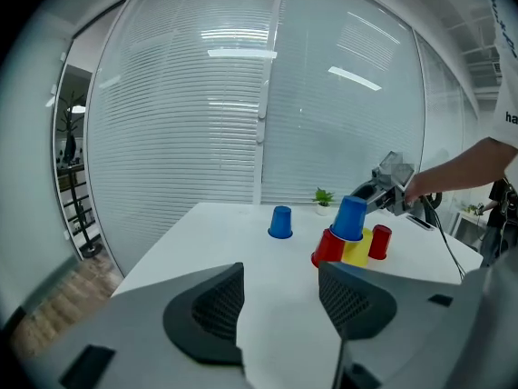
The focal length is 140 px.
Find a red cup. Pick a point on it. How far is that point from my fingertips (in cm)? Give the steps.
Where the fingertips would meet: at (289, 259), depth: about 11.0 cm
Red cup: at (330, 246), depth: about 25.6 cm
Forward = object depth - fingertip depth = 25.6 - 11.0 = 14.6 cm
Right of the fingertips: about 9.3 cm
Down from the fingertips: about 4.7 cm
Straight-line distance = sqrt(forward^2 + right^2 + down^2) = sqrt(14.6^2 + 9.3^2 + 4.7^2) = 17.9 cm
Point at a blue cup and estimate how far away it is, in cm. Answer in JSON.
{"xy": [348, 224], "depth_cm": 24.7}
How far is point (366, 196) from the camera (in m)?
0.368
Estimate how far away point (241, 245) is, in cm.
32.2
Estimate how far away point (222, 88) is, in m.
0.443
